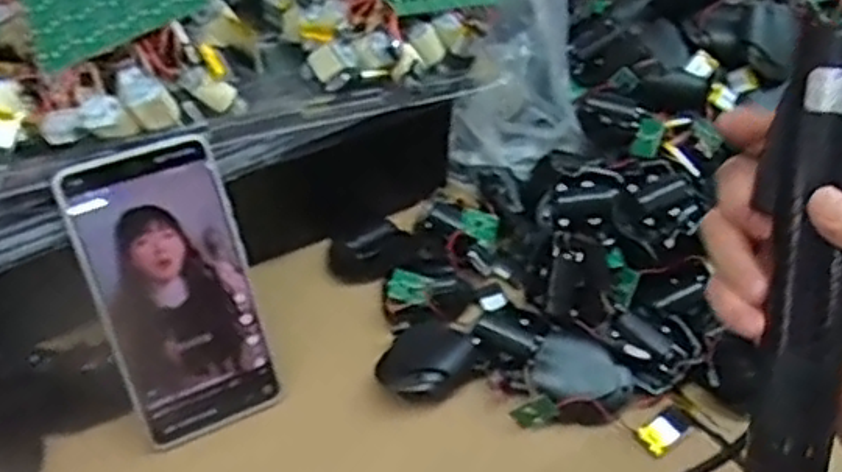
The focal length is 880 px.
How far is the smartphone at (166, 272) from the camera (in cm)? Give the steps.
Edges: (125, 150), (225, 424)
True span across the line of sight ≈ 16.0 cm
Apparent span = √((225 − 125)² + (424 − 150)²) = 292 px
Depth = focal length × true span / apparent span = 880 × 16.0 / 292 = 48.2 cm
